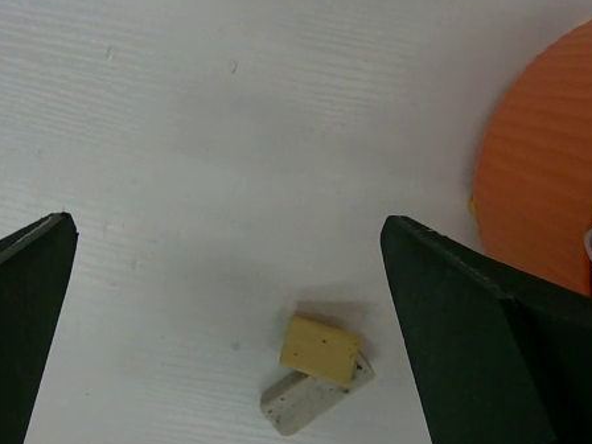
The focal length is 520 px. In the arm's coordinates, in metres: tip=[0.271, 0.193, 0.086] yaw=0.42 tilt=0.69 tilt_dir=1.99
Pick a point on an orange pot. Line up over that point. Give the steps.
Orange pot: pixel (563, 123)
Spot straight below the gripper: (227, 168)
Gap right in the picture ≈ 0.105 m
Gap up in the picture ≈ 0.027 m
Picture right, in the arm's axes = (cos(yaw), sin(yaw)) = (cos(0.42), sin(0.42)) = (0.913, 0.408)
Picture up, in the arm's axes = (-sin(yaw), cos(yaw)) = (-0.408, 0.913)
Move = gap right × picture right + gap up × picture up = 0.105 × (0.913, 0.408) + 0.027 × (-0.408, 0.913) = (0.085, 0.067) m
New position = tip + move = (0.271, 0.193) + (0.085, 0.067) = (0.356, 0.260) m
Length of the move = √(0.085² + 0.067²) = 0.108 m
Lined up already (within 0.02 m)? 0.108 ≥ 0.02, so no
